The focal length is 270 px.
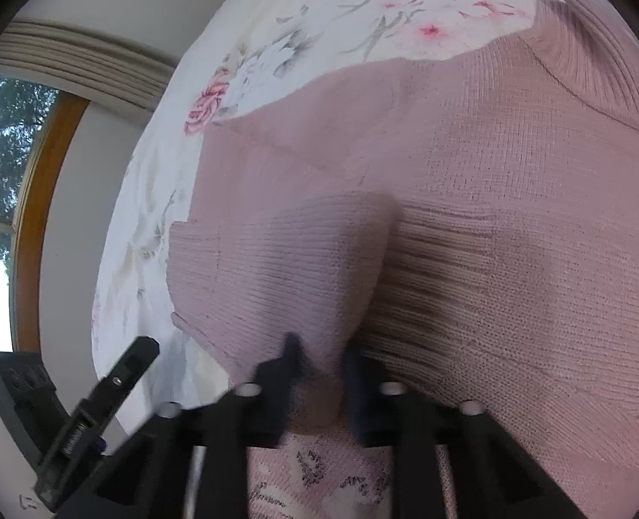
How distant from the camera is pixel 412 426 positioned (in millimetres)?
60

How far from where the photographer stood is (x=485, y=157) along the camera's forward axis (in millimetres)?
105

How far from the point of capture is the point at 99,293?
1.646 ft

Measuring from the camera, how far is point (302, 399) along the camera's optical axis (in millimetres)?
108

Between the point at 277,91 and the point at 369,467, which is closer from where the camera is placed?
the point at 369,467

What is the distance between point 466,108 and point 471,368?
133 mm

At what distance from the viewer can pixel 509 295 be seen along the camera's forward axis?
9.2cm

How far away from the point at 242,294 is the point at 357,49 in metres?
0.212

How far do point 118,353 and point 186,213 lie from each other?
0.334 m

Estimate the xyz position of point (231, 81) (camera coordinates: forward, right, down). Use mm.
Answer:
(294, -122, -250)

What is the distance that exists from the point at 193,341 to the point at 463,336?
20.5 cm

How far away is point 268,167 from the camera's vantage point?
0.177 meters

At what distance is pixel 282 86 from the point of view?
214 mm

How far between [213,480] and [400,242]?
120 millimetres

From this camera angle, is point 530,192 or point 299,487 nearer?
point 530,192

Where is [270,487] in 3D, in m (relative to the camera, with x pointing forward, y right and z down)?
(0.128, -0.034, 0.155)

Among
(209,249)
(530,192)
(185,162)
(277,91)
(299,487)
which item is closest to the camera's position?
(530,192)

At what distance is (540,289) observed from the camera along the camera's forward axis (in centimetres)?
8.3

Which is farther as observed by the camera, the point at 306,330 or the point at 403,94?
the point at 403,94

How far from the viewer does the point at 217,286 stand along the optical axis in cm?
16.1

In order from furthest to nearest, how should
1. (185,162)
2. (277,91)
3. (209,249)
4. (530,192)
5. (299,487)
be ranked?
(185,162) > (277,91) > (209,249) > (299,487) > (530,192)

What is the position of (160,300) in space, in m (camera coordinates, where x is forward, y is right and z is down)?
(0.256, -0.178, 0.044)

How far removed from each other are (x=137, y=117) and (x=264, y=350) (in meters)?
1.112
